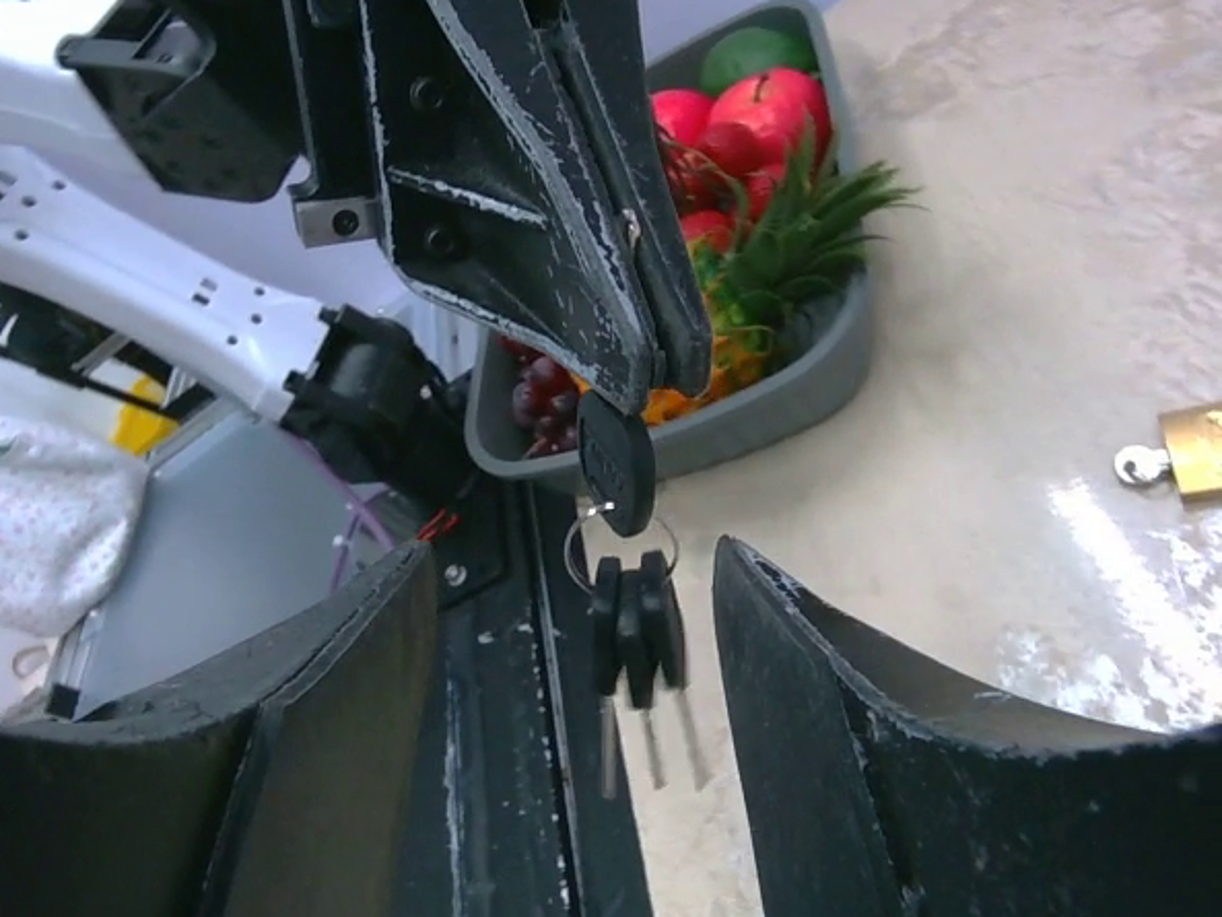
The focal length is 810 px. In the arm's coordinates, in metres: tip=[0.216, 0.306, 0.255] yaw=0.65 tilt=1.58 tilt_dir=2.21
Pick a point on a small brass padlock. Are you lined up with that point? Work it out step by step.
Small brass padlock: at (1187, 458)
Spot straight below the gripper: (935, 850)
Error right in the picture ≈ 0.133 m
Error up in the picture ≈ 0.117 m
Picture right, in the arm's axes = (cos(yaw), sin(yaw)) = (cos(0.65), sin(0.65)) = (0.796, 0.605)
Picture up, in the arm's axes = (-sin(yaw), cos(yaw)) = (-0.605, 0.796)
Move = error right × picture right + error up × picture up = 0.133 × (0.796, 0.605) + 0.117 × (-0.605, 0.796) = (0.035, 0.174) m
Target = tip + move = (0.216, 0.306) + (0.035, 0.174) = (0.251, 0.480) m
Distance to move = √(0.035² + 0.174²) = 0.177 m
Lined up (within 0.02 m)? 0.177 ≥ 0.02, so no
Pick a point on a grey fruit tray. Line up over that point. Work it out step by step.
Grey fruit tray: at (798, 396)
Spot straight below the gripper: (935, 850)
Error right in the picture ≈ 0.002 m
Error up in the picture ≈ 0.194 m
Picture right, in the arm's axes = (cos(yaw), sin(yaw)) = (cos(0.65), sin(0.65)) = (0.796, 0.605)
Picture up, in the arm's axes = (-sin(yaw), cos(yaw)) = (-0.605, 0.796)
Move = error right × picture right + error up × picture up = 0.002 × (0.796, 0.605) + 0.194 × (-0.605, 0.796) = (-0.116, 0.156) m
Target = tip + move = (0.216, 0.306) + (-0.116, 0.156) = (0.100, 0.462) m
Distance to move = √((-0.116)² + 0.156²) = 0.194 m
Lined up to begin with (within 0.02 m)? 0.194 ≥ 0.02, so no
